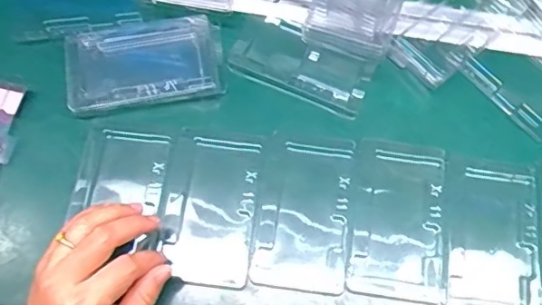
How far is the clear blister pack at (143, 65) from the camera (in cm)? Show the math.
Edge pixels: (65, 76), (221, 52)
Actual size ≈ 14.4 cm
Size in pixels = √((221 − 65)² + (76 − 52)²) = 158 px
Focal length ≈ 560 px
Depth = focal length × actual size ÷ size in pixels = 560 × 14.4 ÷ 158 = 51.0 cm
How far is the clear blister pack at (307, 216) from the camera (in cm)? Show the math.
Edge pixels: (304, 139), (293, 290)
Actual size ≈ 12.5 cm
Size in pixels = √((304 − 293)² + (290 − 139)²) = 151 px
Depth = focal length × actual size ÷ size in pixels = 560 × 12.5 ÷ 151 = 46.4 cm
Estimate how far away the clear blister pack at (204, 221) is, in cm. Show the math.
Edge pixels: (215, 137), (197, 285)
Actual size ≈ 12.3 cm
Size in pixels = √((215 − 197)² + (285 − 137)²) = 149 px
Depth = focal length × actual size ÷ size in pixels = 560 × 12.3 ÷ 149 = 46.2 cm
